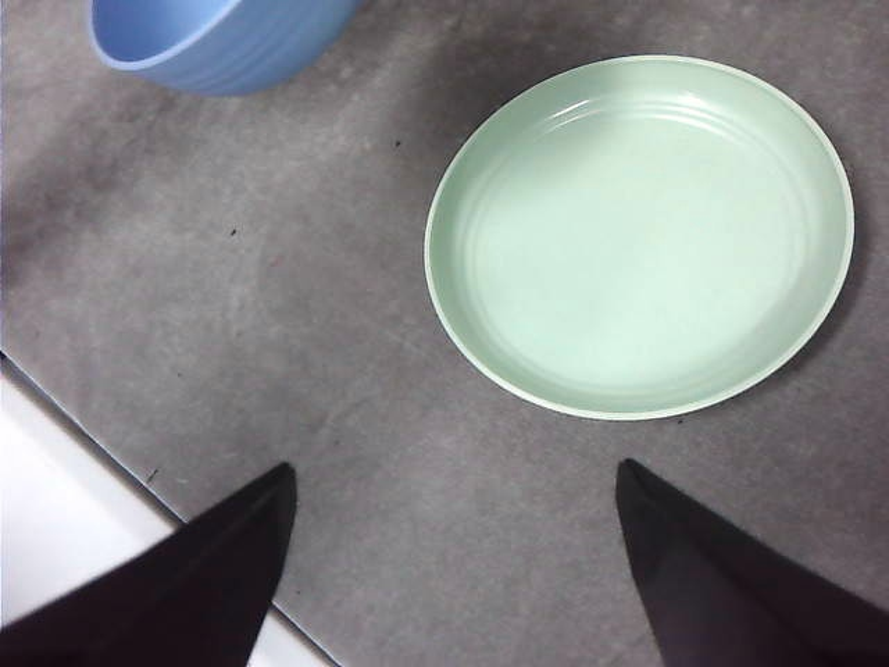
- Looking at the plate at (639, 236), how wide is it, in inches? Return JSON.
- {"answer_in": 7.9}
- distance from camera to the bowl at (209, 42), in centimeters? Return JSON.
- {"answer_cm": 23.7}
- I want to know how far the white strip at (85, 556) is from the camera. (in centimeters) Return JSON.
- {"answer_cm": 35.0}
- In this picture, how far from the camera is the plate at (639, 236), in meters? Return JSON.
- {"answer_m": 0.326}
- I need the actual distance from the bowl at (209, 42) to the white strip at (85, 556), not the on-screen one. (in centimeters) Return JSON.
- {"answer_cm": 28.4}
